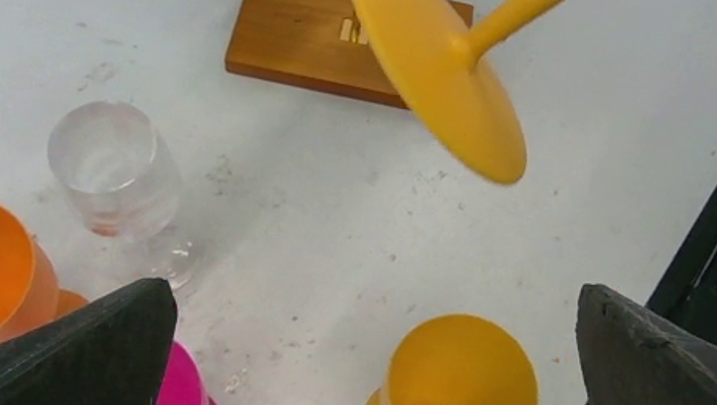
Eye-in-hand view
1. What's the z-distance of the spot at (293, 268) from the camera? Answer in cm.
55.5 centimeters
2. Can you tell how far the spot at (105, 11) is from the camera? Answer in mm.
636 millimeters
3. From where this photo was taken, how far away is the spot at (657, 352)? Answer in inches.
3.9 inches
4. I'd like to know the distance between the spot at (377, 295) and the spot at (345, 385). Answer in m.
0.076 meters
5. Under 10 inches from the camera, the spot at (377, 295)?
no
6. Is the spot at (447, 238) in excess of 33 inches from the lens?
no
